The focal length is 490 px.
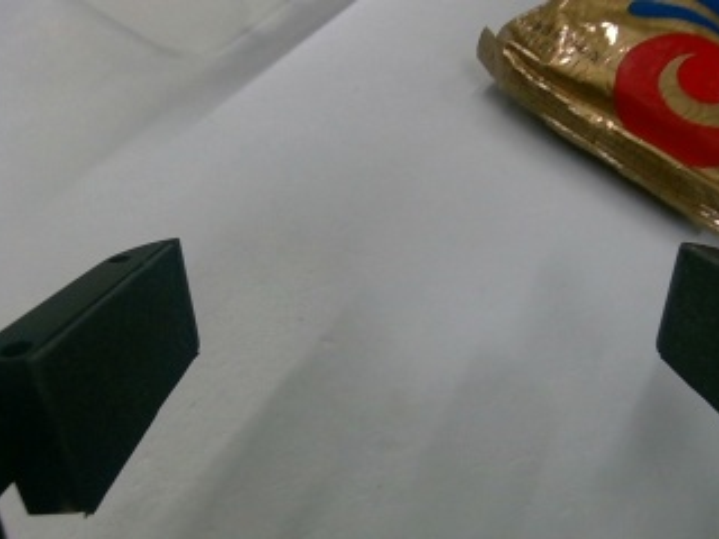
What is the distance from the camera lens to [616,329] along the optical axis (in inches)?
4.89

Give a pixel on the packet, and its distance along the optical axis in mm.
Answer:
(690,95), 134 mm

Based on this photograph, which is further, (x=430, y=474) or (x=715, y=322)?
(x=430, y=474)

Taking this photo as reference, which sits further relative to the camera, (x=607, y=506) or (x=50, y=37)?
(x=50, y=37)

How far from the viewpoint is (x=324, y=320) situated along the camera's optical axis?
0.448 ft

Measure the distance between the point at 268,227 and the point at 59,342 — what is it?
94 millimetres

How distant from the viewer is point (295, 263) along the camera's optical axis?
0.147m

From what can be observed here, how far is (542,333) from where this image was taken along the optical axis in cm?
12.6

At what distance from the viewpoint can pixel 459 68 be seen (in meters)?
0.179

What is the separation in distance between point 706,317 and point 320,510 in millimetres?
89

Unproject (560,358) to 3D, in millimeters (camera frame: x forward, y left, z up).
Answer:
(122, -52, -23)

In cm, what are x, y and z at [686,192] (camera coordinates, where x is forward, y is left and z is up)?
(13.1, -9.3, 2.2)

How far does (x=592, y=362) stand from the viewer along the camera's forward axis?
12.1 centimetres

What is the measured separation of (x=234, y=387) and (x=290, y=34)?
144 millimetres

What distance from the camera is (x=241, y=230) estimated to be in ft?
0.509

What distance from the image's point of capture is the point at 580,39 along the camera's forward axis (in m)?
0.145

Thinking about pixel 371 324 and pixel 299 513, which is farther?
pixel 371 324

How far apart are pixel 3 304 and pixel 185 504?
87mm
